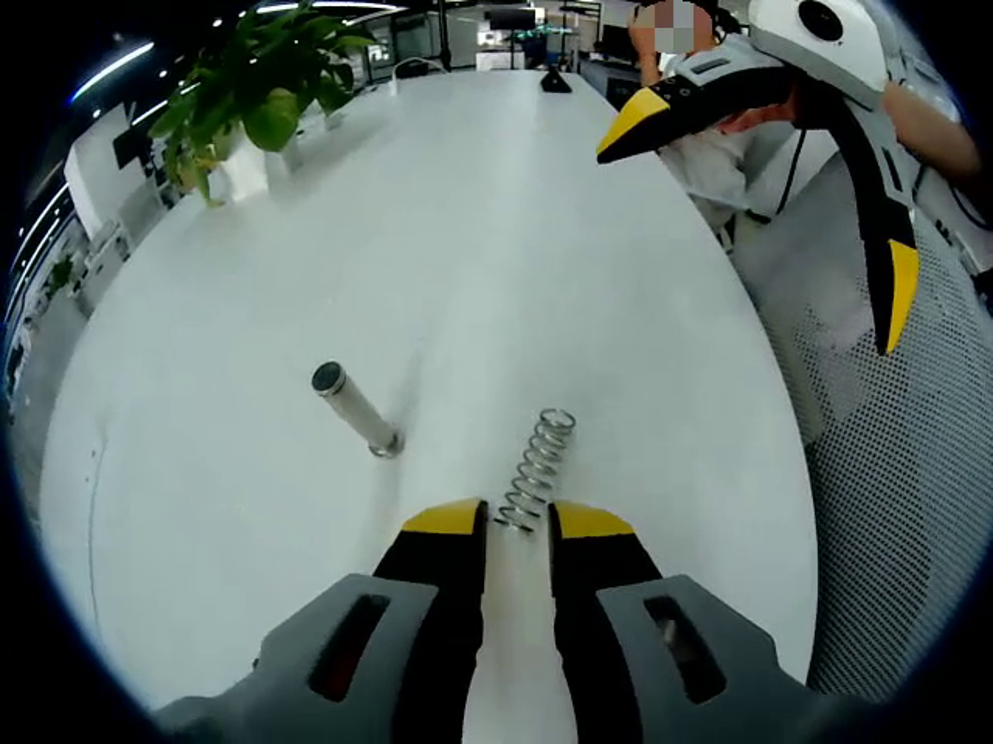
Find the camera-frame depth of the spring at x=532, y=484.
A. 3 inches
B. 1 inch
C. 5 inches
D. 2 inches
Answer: C.
